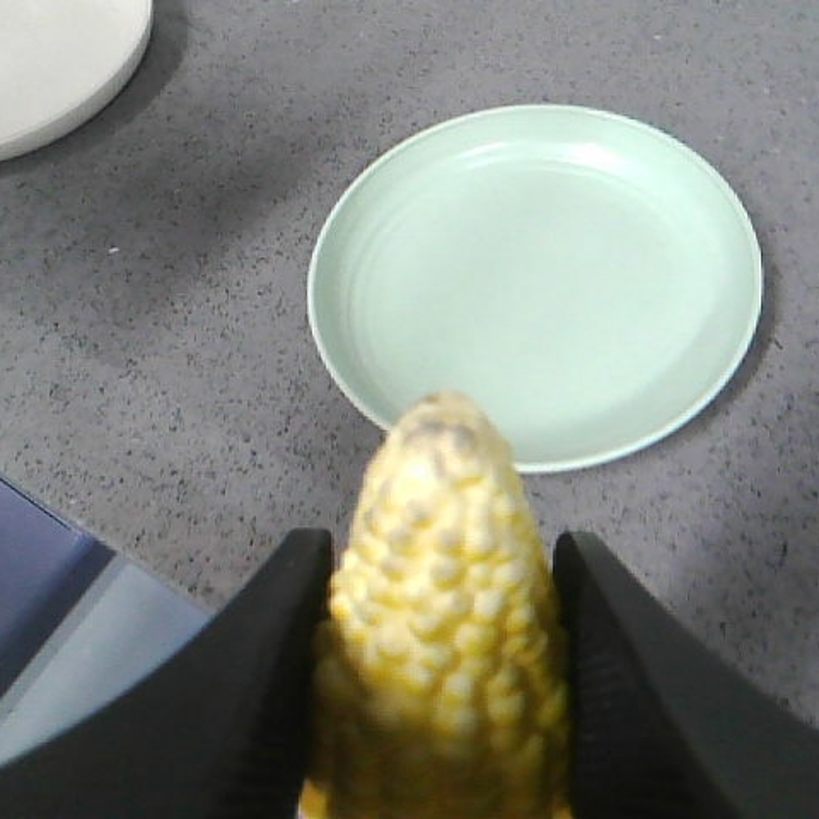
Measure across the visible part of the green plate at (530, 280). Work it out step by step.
Real size ~ 19.6 cm
Edges: (328, 217), (747, 348)
Size in pixels = sqrt((747 - 328)**2 + (348 - 217)**2) = 439 px
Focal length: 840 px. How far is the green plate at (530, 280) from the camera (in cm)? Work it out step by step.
Depth = focal length * real size / size in pixels = 840 * 19.6 / 439 = 37.5 cm
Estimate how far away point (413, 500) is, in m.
0.086
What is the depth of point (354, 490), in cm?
35.4
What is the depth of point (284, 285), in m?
0.414
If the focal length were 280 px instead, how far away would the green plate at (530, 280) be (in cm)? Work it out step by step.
Depth = focal length * real size / size in pixels = 280 * 19.6 / 439 = 12.5 cm
